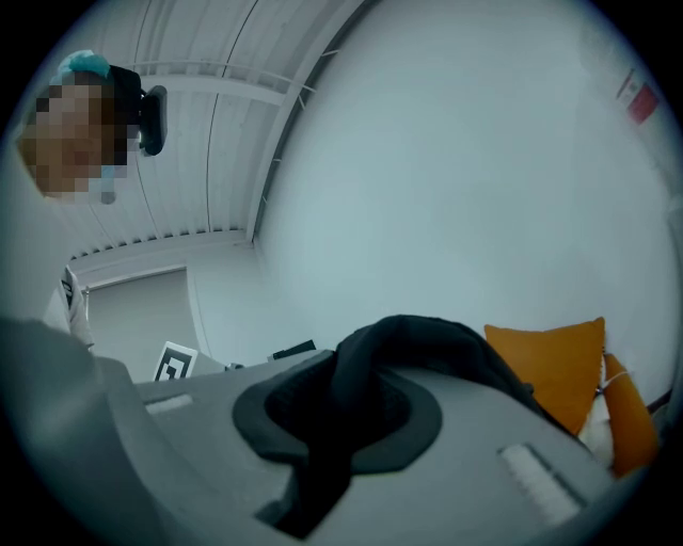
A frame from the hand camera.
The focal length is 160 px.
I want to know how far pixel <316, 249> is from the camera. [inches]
47.3 inches
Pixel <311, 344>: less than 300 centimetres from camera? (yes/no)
Yes
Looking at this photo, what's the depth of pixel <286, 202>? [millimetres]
1473 millimetres
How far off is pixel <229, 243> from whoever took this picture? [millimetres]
2155 millimetres
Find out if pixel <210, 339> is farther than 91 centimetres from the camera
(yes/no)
Yes
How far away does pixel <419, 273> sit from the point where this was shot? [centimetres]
64.9 centimetres
